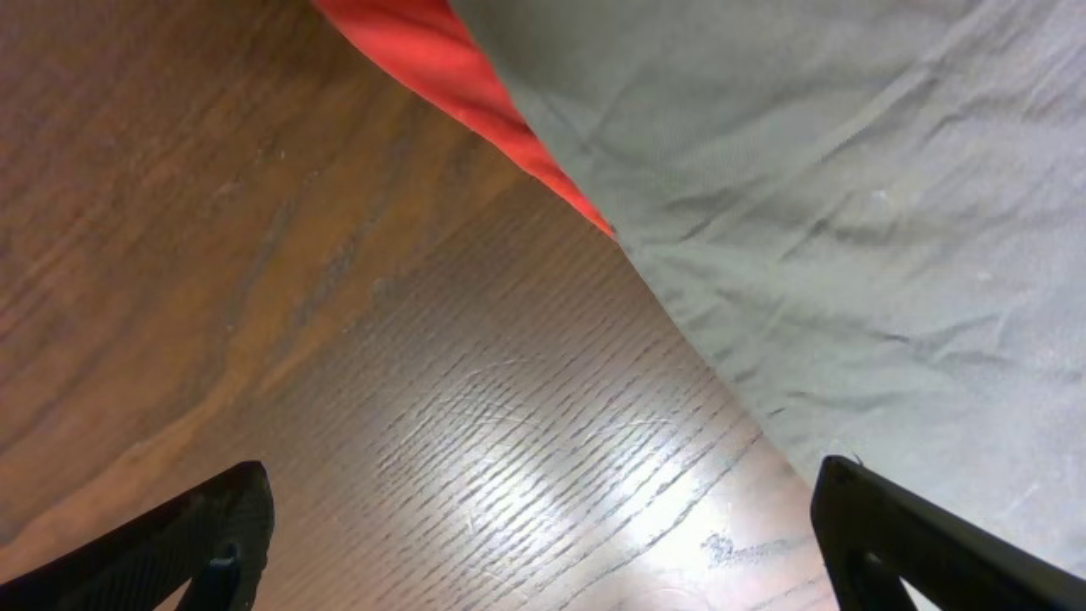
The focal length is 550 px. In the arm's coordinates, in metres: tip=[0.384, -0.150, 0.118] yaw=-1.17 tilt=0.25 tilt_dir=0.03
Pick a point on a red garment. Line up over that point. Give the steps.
Red garment: at (409, 33)
Where the gripper would land: (509, 330)
Offset right in the picture ≈ -0.033 m
Offset up in the picture ≈ 0.105 m
Picture right, in the arm's axes = (cos(yaw), sin(yaw)) = (cos(-1.17), sin(-1.17)) = (0.390, -0.921)
Picture up, in the arm's axes = (-sin(yaw), cos(yaw)) = (0.921, 0.390)
Move = offset right × picture right + offset up × picture up = -0.033 × (0.390, -0.921) + 0.105 × (0.921, 0.390) = (0.084, 0.071) m
New position = tip + move = (0.384, -0.150) + (0.084, 0.071) = (0.468, -0.079) m
Length of the move = √(0.084² + 0.071²) = 0.110 m
Lined up to begin with (within 0.02 m)? 0.110 ≥ 0.02, so no
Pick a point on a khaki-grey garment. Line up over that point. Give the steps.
Khaki-grey garment: at (820, 150)
Where the gripper would land: (509, 330)
Offset right in the picture ≈ 0.109 m
Offset up in the picture ≈ 0.069 m
Picture right, in the arm's axes = (cos(yaw), sin(yaw)) = (cos(-1.17), sin(-1.17)) = (0.390, -0.921)
Picture up, in the arm's axes = (-sin(yaw), cos(yaw)) = (0.921, 0.390)
Move = offset right × picture right + offset up × picture up = 0.109 × (0.390, -0.921) + 0.069 × (0.921, 0.390) = (0.106, -0.073) m
New position = tip + move = (0.384, -0.150) + (0.106, -0.073) = (0.490, -0.223) m
Length of the move = √(0.106² + (-0.073)²) = 0.129 m
Lined up to begin with (within 0.02 m)? 0.129 ≥ 0.02, so no
